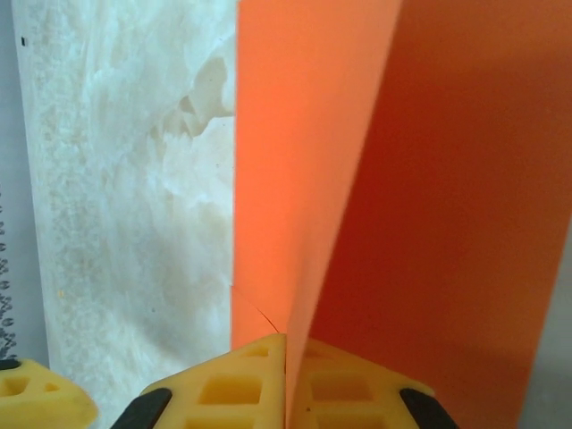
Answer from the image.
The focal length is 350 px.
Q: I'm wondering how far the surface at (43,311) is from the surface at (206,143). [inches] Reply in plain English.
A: Measured in 3D, the distance from the surface at (206,143) to the surface at (43,311) is 22.4 in.
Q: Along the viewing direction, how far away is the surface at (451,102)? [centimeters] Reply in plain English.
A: The distance between the lens and the surface at (451,102) is 7.4 cm.
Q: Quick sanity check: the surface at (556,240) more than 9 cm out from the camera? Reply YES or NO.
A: NO
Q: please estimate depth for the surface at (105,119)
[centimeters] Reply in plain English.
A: Looking through the camera, the surface at (105,119) is about 24.4 cm away.
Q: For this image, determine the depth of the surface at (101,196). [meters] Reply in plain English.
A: The camera is separated from the surface at (101,196) by 0.264 m.
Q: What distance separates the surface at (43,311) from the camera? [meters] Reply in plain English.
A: The surface at (43,311) sits 0.556 m from the camera.
